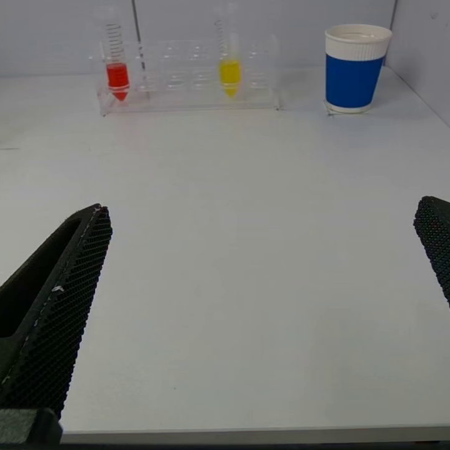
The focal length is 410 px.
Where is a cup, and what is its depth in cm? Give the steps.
Location: (357, 42)
Edge pixels: (325, 69), (380, 69)
Size in pixels = 380 − 325 = 55 px
True size ≈ 6.3 cm
Depth = focal length × true size ÷ size in pixels = 410 × 6.3 ÷ 55 = 47.0 cm
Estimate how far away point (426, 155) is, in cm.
43.0
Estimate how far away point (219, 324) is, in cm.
26.5
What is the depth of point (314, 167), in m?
0.417
